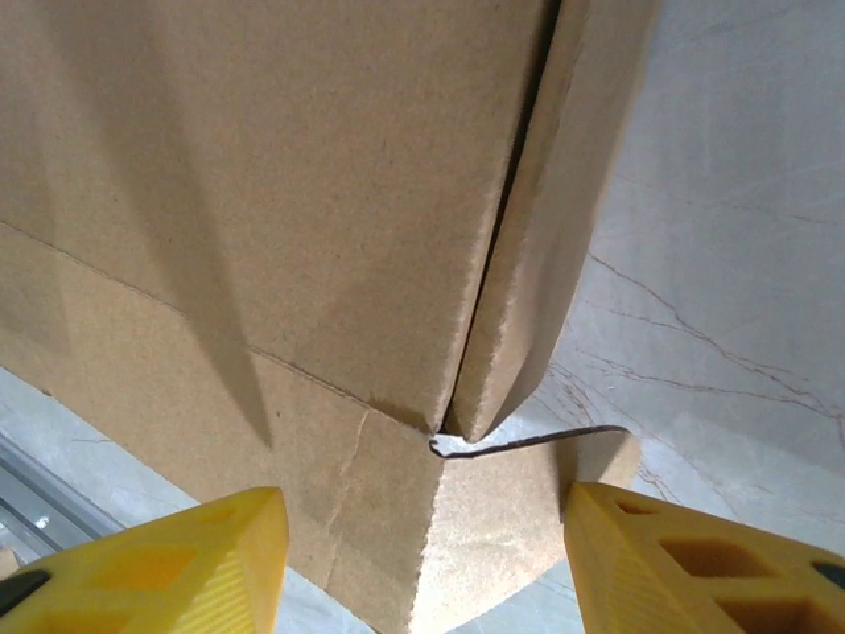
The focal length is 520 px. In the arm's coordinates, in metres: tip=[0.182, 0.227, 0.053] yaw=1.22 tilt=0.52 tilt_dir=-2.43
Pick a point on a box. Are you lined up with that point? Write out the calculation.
Box: at (297, 223)
Spot straight below the gripper: (424, 514)
Gap right in the picture ≈ -0.010 m
Gap up in the picture ≈ 0.052 m
Picture right, in the arm's axes = (cos(yaw), sin(yaw)) = (cos(1.22), sin(1.22)) = (0.344, 0.939)
Picture up, in the arm's axes = (-sin(yaw), cos(yaw)) = (-0.939, 0.344)
Move = gap right × picture right + gap up × picture up = -0.010 × (0.344, 0.939) + 0.052 × (-0.939, 0.344) = (-0.052, 0.008) m
New position = tip + move = (0.182, 0.227) + (-0.052, 0.008) = (0.130, 0.235) m
Distance to move = √((-0.052)² + 0.008²) = 0.053 m
Lined up (within 0.02 m)? 0.053 ≥ 0.02, so no
